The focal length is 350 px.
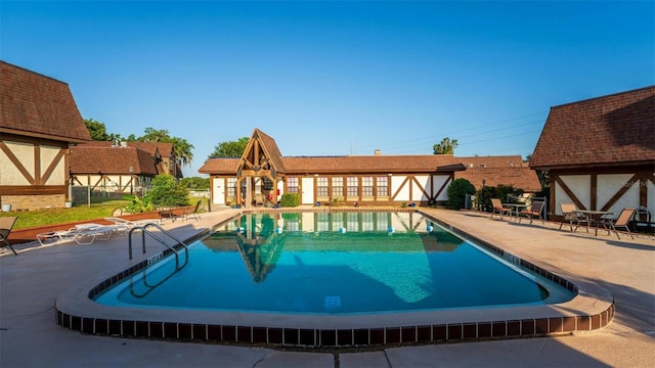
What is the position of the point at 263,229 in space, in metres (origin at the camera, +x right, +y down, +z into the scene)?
(-2.60, 1.85, 14.24)

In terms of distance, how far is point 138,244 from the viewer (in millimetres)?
9312

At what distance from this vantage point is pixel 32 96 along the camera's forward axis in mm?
14945

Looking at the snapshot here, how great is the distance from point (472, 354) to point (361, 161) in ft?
78.2

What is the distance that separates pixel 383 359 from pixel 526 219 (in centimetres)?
1511

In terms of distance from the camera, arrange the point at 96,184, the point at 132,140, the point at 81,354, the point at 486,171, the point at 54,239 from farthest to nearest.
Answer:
the point at 132,140
the point at 96,184
the point at 486,171
the point at 54,239
the point at 81,354

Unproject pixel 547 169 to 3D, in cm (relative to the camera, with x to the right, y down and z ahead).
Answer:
(1019, -69, 1630)

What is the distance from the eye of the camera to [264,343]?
357 centimetres

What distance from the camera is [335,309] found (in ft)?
17.8

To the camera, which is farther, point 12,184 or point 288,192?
point 288,192

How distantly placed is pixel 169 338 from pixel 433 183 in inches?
928

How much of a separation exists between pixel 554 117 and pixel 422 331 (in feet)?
56.0

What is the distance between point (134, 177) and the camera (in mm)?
34125

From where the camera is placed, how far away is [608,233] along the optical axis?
1098 cm

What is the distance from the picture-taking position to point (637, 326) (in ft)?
13.1

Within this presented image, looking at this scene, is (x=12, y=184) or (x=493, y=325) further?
(x=12, y=184)

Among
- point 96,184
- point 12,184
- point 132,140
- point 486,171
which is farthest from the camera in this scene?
point 132,140

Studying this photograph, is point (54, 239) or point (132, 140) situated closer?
point (54, 239)

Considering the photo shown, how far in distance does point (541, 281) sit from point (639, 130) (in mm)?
11033

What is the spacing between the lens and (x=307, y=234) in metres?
12.8

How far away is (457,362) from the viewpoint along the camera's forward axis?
3174 mm

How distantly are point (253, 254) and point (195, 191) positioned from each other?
31.3 meters

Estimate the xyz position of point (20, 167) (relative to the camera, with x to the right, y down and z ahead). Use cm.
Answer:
(-1235, -68, 1414)
